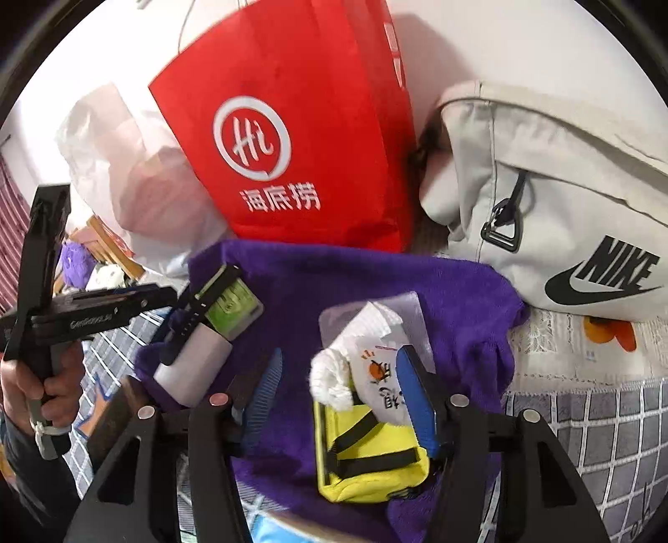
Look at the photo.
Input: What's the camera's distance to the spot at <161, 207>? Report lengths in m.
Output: 0.27 m
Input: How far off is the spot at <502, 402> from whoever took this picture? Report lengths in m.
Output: 0.15 m
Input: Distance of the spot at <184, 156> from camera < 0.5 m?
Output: yes
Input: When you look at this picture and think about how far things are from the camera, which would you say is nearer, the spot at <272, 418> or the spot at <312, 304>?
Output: the spot at <272, 418>
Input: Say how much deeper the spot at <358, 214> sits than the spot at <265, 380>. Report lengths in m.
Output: 0.13 m
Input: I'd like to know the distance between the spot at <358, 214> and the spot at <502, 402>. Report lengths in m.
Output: 0.20 m
